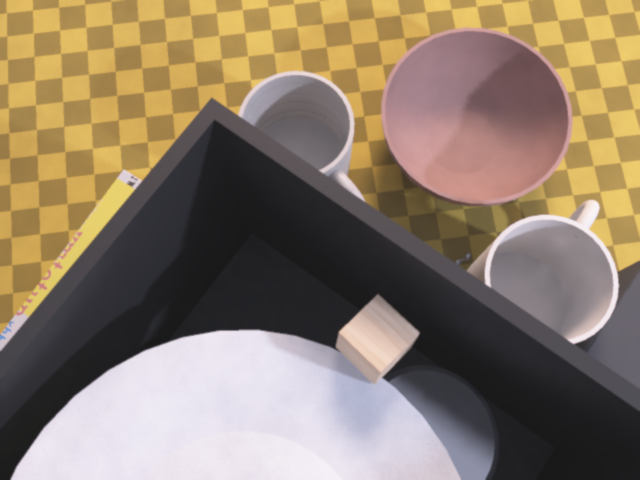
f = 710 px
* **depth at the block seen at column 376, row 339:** 0.37 metres.
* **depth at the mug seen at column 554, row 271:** 0.56 metres.
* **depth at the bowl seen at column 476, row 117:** 0.60 metres.
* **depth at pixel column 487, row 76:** 0.59 metres.
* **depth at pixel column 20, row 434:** 0.39 metres.
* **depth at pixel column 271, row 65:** 0.61 metres.
